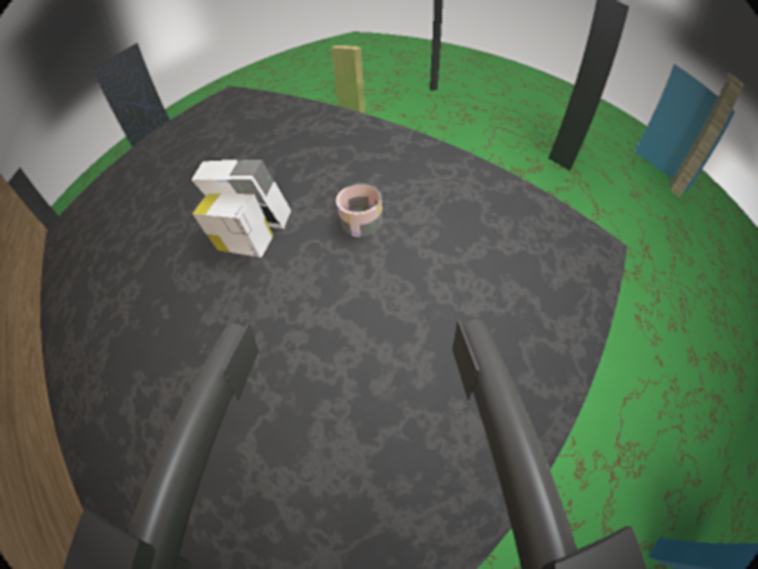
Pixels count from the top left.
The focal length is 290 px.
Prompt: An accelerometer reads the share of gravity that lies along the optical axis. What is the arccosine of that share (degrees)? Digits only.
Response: 31

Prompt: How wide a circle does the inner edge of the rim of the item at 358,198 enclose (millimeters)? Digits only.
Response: 49

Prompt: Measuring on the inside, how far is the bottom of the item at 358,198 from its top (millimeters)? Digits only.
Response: 37

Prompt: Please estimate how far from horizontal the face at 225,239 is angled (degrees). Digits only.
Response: 90

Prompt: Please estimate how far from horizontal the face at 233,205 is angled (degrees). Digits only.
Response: 0

